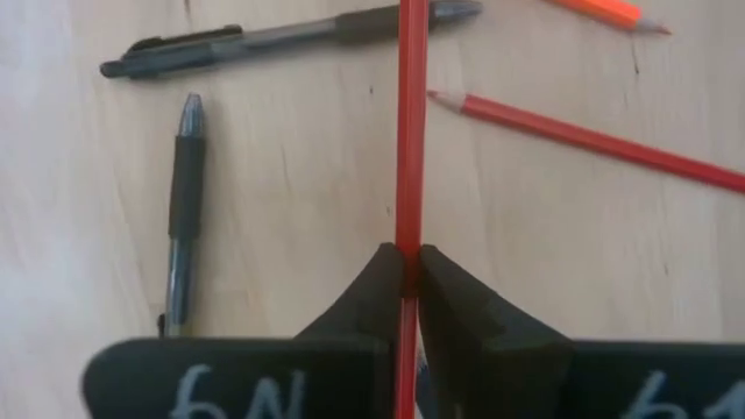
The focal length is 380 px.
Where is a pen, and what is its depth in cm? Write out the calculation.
Pixel: (184, 211)
Opposite edges: (169, 214), (199, 216)
Size in the image = sqrt((199 - 169)^2 + (216 - 214)^2) = 30 px
Physical size: about 1.1 cm
Depth = focal length * physical size / size in the image = 380 * 1.1 / 30 = 13.9 cm
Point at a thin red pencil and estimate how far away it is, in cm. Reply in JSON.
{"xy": [472, 105], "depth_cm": 14.6}
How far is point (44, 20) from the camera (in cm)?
14.1
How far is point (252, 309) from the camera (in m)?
0.15
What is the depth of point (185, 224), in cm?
14.3
